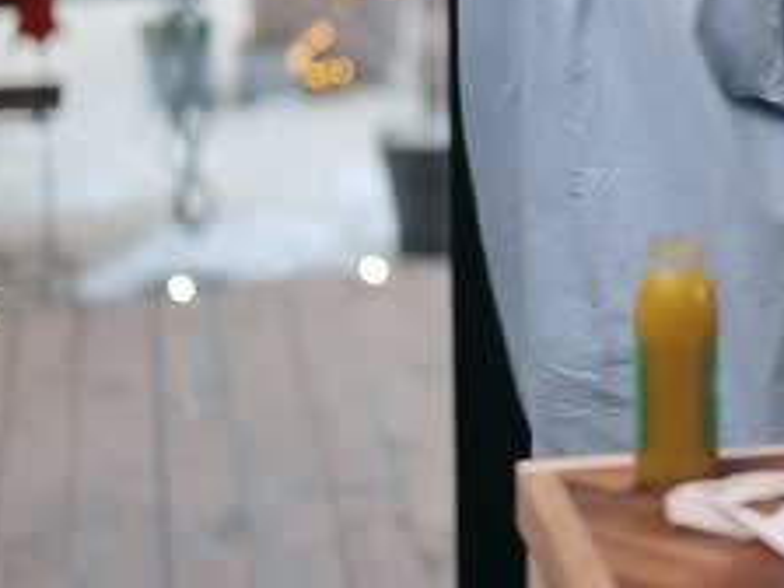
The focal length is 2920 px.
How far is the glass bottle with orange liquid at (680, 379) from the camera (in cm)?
190.5
